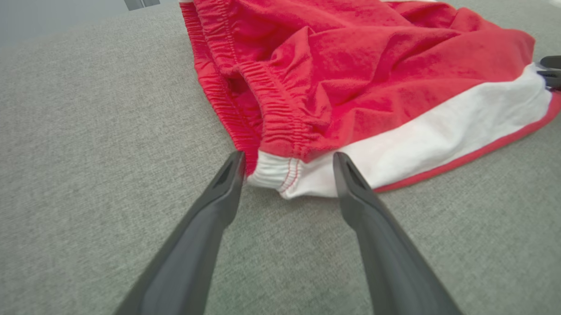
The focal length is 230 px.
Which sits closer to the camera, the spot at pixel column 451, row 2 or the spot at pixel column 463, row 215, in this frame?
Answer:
spot at pixel column 463, row 215
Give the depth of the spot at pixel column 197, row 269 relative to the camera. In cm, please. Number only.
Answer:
6.3
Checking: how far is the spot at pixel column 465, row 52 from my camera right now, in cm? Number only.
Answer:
13.7
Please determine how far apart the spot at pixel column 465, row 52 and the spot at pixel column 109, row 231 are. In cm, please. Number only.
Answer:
22.7
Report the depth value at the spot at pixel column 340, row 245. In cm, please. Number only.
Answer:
10.7
